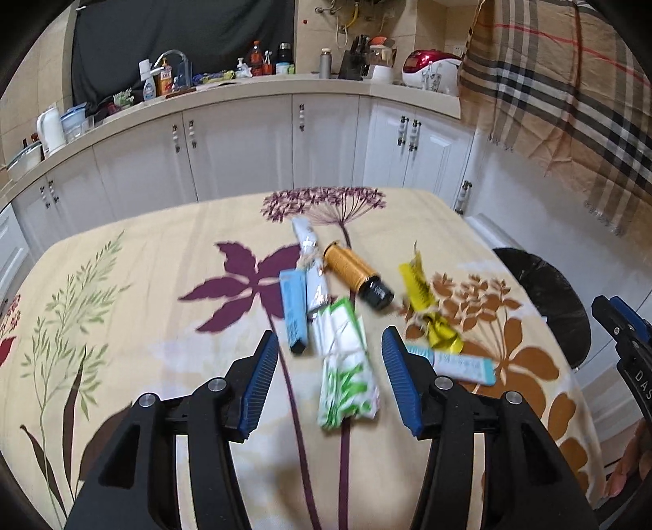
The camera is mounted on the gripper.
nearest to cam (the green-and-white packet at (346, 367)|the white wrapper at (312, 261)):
The green-and-white packet
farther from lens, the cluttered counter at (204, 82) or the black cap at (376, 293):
The cluttered counter
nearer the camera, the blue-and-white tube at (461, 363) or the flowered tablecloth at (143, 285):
The blue-and-white tube
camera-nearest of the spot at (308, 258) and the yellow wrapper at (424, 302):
The yellow wrapper at (424, 302)
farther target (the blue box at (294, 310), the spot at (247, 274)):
The spot at (247, 274)
